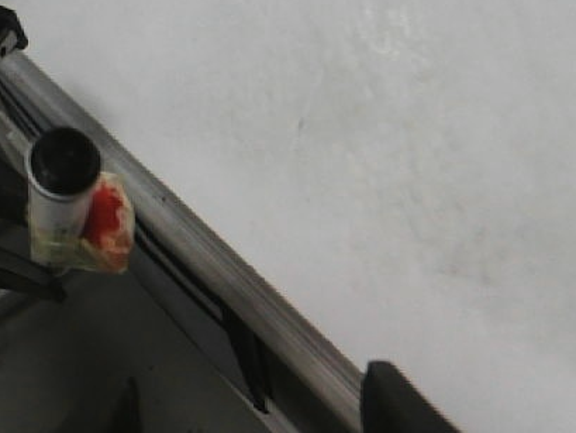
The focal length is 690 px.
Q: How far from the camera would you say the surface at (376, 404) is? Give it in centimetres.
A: approximately 9.5 centimetres
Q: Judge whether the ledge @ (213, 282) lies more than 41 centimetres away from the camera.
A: nope
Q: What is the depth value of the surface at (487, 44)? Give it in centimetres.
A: approximately 22.6 centimetres
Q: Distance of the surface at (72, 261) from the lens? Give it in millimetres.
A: approximately 189 millimetres
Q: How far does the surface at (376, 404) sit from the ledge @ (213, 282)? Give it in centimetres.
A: approximately 20.7 centimetres
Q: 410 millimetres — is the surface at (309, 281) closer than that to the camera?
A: yep
